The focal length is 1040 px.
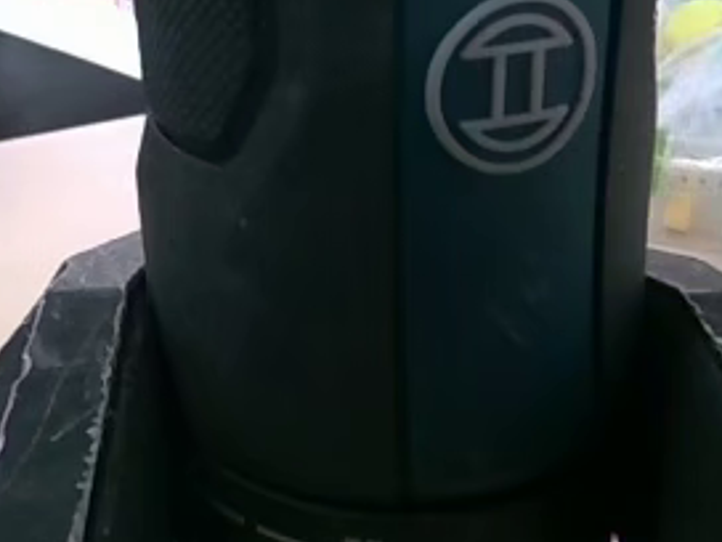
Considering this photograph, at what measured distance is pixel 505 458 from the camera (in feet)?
0.245

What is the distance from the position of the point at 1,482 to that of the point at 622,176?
4.3cm

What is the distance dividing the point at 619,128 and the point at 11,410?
42 mm

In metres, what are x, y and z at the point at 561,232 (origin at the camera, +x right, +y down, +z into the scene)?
(0.013, -0.003, 0.068)

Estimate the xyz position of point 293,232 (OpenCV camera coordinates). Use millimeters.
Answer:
(-4, -2, 65)

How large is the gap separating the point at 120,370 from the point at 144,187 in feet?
0.042

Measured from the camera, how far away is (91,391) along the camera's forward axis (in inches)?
2.66

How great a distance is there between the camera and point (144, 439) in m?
0.073

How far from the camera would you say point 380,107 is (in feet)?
0.201

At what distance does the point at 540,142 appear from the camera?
6.4 centimetres

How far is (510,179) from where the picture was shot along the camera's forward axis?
0.065 m

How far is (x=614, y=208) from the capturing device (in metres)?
0.070

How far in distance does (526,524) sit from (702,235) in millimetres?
465

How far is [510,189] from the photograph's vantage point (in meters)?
0.065

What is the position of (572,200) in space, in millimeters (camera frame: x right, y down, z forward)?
(13, -5, 67)

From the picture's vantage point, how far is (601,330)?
2.92 inches
